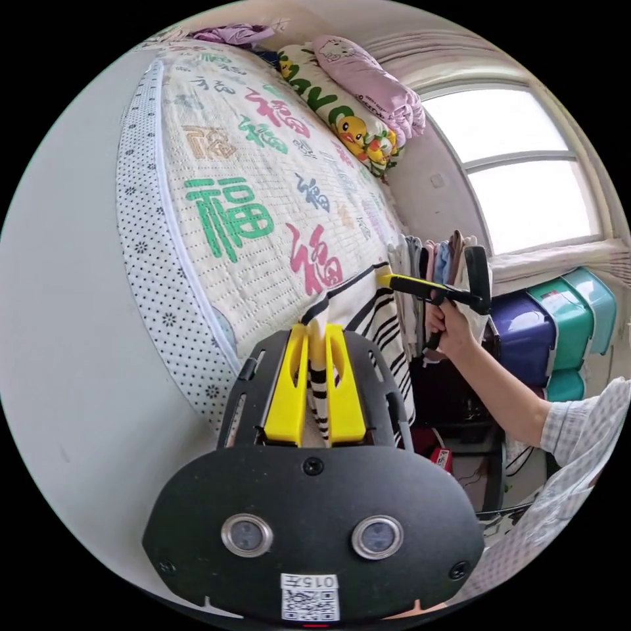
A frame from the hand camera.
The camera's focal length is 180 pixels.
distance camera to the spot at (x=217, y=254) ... 6 in
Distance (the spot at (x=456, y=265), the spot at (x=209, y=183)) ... 23 in
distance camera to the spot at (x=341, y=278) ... 11 in
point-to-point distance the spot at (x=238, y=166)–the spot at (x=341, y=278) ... 9 in
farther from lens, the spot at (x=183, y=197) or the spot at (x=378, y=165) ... the spot at (x=378, y=165)
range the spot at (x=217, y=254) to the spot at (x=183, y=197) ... 3 in
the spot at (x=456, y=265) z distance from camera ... 17 in
